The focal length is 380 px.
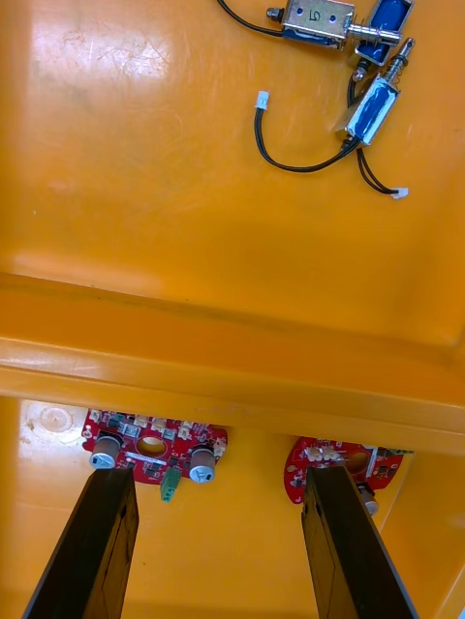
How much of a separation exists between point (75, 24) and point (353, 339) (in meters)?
0.222

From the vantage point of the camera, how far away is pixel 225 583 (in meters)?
0.310

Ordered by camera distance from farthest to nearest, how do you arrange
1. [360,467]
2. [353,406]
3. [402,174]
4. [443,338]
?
[360,467] → [443,338] → [402,174] → [353,406]

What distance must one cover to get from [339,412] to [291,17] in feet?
0.599

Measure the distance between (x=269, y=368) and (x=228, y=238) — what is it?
0.079 meters

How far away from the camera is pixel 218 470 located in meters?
0.271

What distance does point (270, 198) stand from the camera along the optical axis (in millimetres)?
211

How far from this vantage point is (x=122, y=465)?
0.854 ft

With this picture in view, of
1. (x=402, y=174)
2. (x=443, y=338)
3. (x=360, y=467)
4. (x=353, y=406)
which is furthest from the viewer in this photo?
(x=360, y=467)

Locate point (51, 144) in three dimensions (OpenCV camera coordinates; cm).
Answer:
(-8.9, -8.1, 19.6)

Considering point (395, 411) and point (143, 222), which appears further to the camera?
point (143, 222)

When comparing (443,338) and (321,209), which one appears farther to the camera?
(443,338)

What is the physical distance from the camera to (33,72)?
0.185m

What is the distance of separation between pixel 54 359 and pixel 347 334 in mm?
167

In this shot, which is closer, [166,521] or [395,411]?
[395,411]

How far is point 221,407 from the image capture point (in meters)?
0.179

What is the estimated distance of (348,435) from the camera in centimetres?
18.7

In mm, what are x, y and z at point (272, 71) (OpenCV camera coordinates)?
(25, -116, 190)

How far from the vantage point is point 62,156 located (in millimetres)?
198

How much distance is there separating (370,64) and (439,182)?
0.075 metres

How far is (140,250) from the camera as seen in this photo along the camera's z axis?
217 mm

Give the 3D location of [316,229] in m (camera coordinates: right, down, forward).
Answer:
(0.053, -0.040, 0.218)

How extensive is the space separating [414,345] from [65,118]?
0.240 meters
